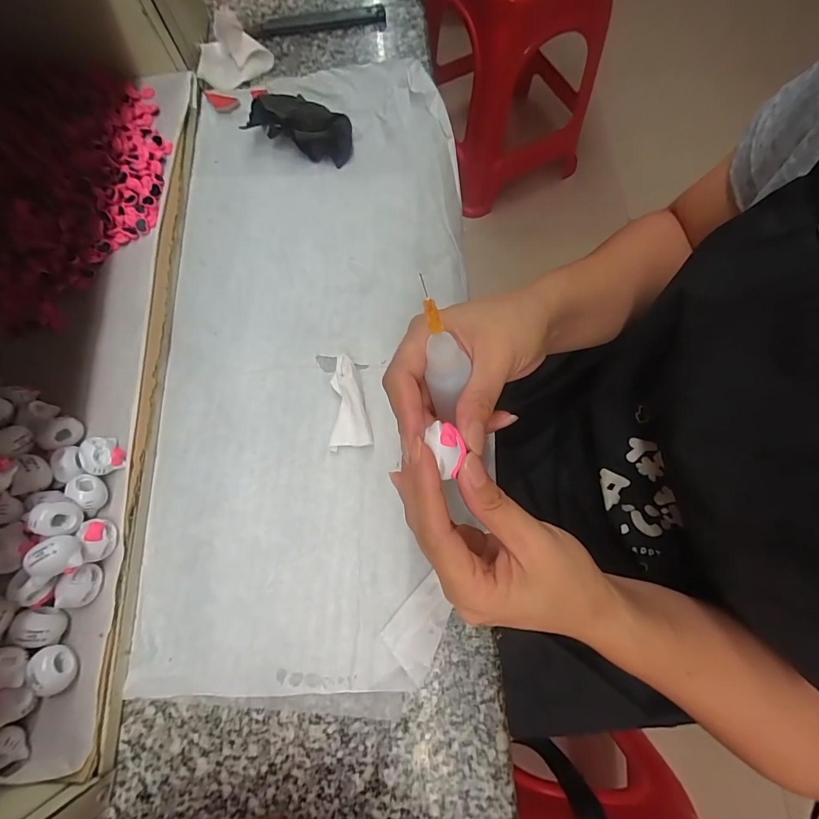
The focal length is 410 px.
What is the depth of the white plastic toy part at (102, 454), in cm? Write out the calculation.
Edges: (77, 456), (126, 456)
Physical size: about 3.3 cm
Size in the image = 126 - 77 = 49 px
Distance from the camera = focal length * physical size / size in the image = 410 * 3.3 / 49 = 27.6 cm
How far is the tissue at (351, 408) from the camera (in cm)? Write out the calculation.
Edges: (346, 354), (346, 447)
Physical size: about 6.6 cm
Size in the image = 447 - 354 = 93 px
Distance from the camera = focal length * physical size / size in the image = 410 * 6.6 / 93 = 29.1 cm
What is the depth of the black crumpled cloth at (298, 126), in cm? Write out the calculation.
Edges: (251, 104), (352, 148)
Physical size: about 9.7 cm
Size in the image = sqrt((352 - 251)^2 + (148 - 104)^2) = 110 px
Distance from the camera = focal length * physical size / size in the image = 410 * 9.7 / 110 = 36.2 cm
